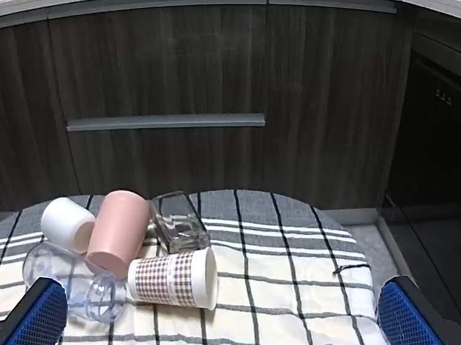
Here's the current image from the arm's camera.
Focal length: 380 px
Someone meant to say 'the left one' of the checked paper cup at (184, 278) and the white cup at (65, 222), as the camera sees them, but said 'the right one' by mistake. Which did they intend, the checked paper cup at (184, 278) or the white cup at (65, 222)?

the white cup

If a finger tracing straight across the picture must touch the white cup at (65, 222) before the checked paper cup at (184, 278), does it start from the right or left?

left

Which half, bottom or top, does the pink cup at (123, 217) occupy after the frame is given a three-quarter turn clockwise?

bottom

